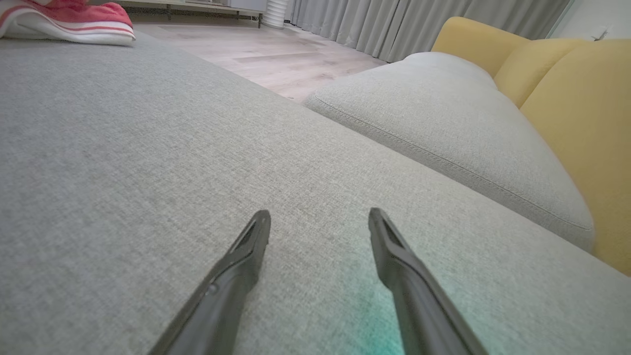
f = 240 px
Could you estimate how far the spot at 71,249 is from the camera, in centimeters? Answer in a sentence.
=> The spot at 71,249 has a depth from the camera of 9 centimeters.
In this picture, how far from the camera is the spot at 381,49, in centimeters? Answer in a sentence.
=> From where the picture was taken, the spot at 381,49 is about 317 centimeters away.
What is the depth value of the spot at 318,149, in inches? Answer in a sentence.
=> The spot at 318,149 lies at roughly 8 inches from the camera.
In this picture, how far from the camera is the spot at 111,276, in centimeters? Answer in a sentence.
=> The spot at 111,276 lies at roughly 8 centimeters from the camera.
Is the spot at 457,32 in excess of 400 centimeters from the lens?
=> No
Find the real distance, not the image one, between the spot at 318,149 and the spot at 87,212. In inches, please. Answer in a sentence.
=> Measured point to point, the spot at 318,149 and the spot at 87,212 are 6 inches apart.
